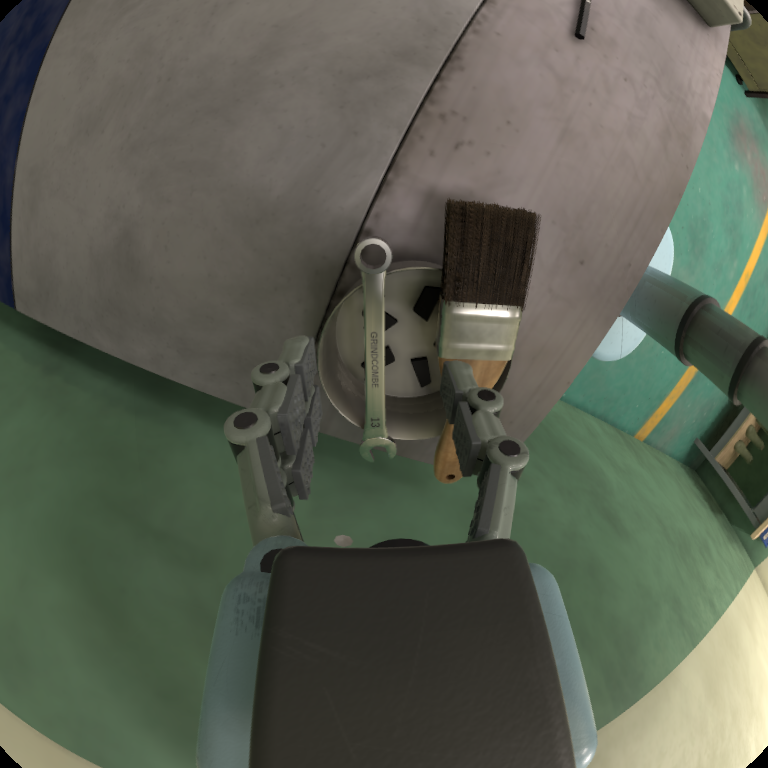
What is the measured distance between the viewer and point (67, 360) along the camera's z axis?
1.127 feet

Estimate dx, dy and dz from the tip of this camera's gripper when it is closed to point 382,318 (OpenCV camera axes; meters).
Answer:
(0.001, -0.040, 0.043)

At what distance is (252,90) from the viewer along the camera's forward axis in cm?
14.0

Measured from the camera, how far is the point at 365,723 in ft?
0.055

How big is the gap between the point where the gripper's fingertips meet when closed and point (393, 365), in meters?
0.124

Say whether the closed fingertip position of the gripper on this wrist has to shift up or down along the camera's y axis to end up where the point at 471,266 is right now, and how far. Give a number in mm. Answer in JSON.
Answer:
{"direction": "up", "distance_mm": 65}

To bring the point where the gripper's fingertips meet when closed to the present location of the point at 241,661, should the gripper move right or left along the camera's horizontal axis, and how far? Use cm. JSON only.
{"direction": "left", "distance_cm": 2.1}

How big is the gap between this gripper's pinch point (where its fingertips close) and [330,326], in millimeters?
91

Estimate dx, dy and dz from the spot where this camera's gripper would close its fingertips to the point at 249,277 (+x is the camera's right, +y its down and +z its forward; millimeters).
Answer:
(-102, -83, 76)

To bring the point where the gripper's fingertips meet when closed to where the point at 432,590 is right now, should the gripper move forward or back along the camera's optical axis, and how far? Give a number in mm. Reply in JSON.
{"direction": "back", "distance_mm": 117}

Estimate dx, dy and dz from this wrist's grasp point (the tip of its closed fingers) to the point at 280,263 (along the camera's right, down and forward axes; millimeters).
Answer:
(-76, -91, 72)

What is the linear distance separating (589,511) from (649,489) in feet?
2.140

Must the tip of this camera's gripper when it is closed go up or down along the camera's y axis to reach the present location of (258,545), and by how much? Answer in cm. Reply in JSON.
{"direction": "down", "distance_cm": 3.2}

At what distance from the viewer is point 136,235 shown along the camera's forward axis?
18.9 cm

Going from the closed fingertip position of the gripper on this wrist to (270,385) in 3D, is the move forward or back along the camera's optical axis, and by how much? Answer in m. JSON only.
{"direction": "back", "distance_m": 0.039}

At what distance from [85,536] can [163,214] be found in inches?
13.04

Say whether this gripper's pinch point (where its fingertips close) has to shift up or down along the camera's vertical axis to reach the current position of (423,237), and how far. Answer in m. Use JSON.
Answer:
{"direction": "up", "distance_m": 0.106}

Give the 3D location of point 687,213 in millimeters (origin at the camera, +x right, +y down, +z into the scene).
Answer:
(1232, -692, 730)

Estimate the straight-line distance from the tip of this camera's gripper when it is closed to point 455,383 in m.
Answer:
0.035

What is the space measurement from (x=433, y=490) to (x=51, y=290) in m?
0.610
